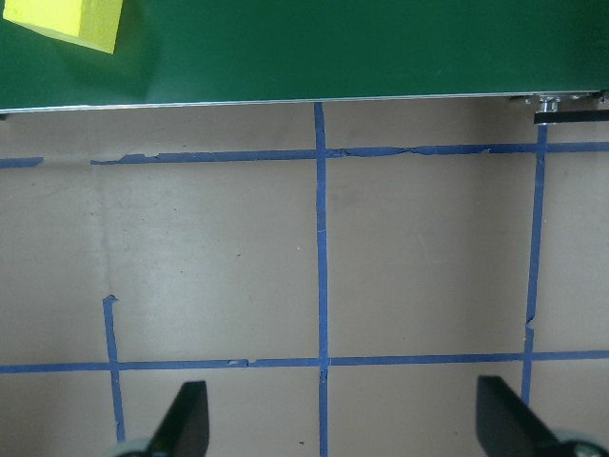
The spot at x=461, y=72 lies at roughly 39.3 centimeters from the camera.
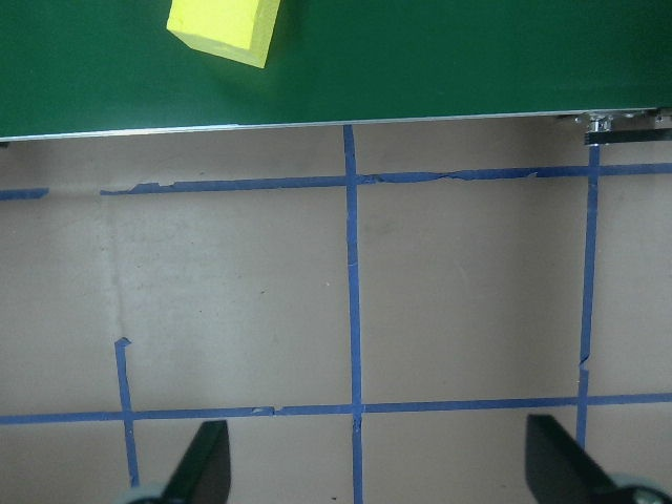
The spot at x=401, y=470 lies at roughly 52.8 centimeters from the camera.
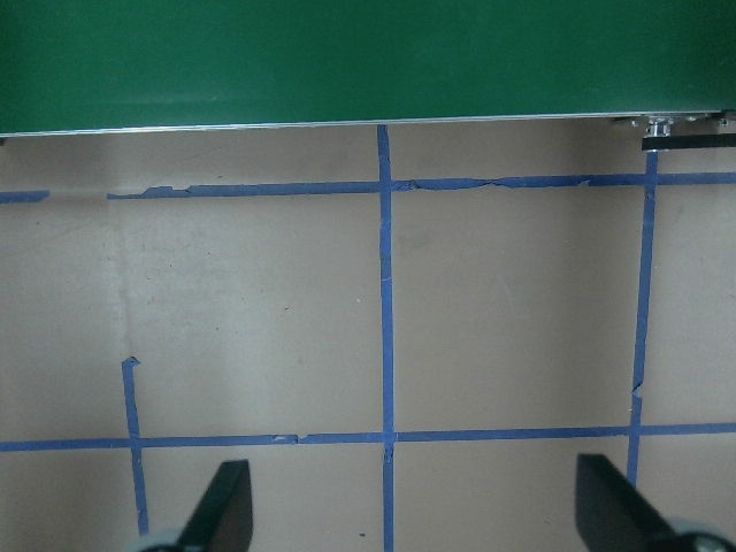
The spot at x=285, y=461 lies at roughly 52.1 centimeters from the camera.
